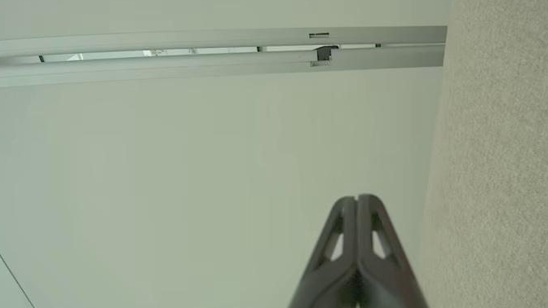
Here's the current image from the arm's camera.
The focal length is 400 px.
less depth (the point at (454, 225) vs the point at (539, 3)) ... the point at (539, 3)
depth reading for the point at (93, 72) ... 68 cm
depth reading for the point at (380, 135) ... 71 cm
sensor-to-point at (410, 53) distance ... 64 cm
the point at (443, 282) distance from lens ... 37 cm
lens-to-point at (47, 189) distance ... 79 cm
